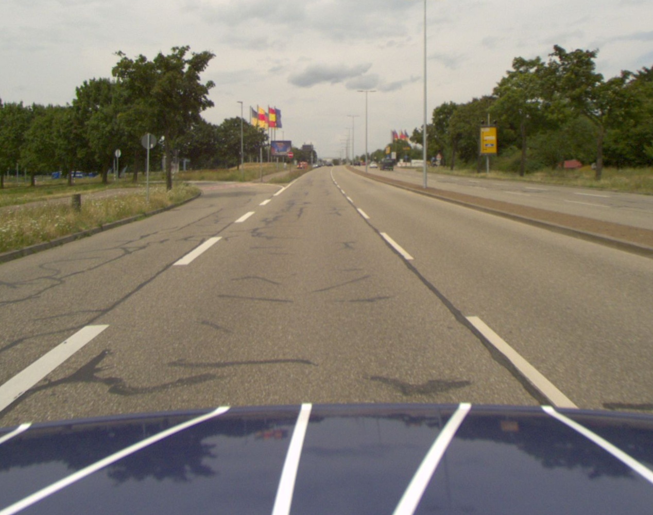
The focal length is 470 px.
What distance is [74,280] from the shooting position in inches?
292

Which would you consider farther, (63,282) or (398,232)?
(398,232)

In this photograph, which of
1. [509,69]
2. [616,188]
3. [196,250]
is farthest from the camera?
[509,69]

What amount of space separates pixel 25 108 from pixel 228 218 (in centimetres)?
6603

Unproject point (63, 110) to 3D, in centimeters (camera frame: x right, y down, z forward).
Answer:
(-3452, -1899, 5738)

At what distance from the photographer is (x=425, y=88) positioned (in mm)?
23632

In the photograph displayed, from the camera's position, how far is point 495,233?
1037 cm

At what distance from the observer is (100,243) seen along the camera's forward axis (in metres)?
11.0

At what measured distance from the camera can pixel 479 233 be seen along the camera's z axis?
34.4ft

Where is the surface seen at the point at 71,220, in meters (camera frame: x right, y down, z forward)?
(-6.91, -1.01, 12.40)

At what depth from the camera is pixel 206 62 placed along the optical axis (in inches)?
909

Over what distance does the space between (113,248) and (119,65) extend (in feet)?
50.6

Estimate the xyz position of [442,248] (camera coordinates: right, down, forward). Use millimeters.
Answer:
(2132, -216, 8907)

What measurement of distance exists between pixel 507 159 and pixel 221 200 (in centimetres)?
5013

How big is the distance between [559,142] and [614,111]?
2493cm

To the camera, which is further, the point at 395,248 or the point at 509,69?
the point at 509,69

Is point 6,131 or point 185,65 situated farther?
point 6,131

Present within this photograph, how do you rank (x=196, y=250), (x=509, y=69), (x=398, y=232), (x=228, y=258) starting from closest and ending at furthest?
(x=228, y=258)
(x=196, y=250)
(x=398, y=232)
(x=509, y=69)

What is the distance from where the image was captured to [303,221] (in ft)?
45.8

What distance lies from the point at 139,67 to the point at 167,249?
52.9ft

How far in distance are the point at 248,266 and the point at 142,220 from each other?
8685mm

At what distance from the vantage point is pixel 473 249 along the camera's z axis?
8.69m

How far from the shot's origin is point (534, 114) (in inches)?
1618
